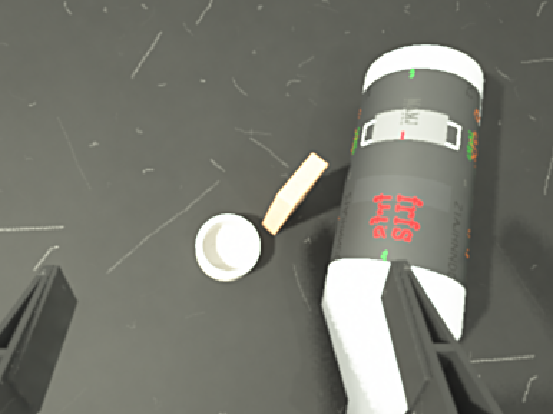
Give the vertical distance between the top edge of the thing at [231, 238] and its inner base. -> 0.013 metres
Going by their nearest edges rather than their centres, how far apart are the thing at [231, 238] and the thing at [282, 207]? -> 0.009 metres
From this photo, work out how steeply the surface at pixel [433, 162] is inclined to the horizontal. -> 4°
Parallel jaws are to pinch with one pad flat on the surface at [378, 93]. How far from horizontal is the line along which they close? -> 27°
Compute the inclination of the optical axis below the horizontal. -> 70°
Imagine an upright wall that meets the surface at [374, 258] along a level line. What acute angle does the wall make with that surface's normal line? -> 39°
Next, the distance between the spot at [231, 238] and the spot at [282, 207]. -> 0.054 metres
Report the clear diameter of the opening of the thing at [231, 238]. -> 0.031 metres
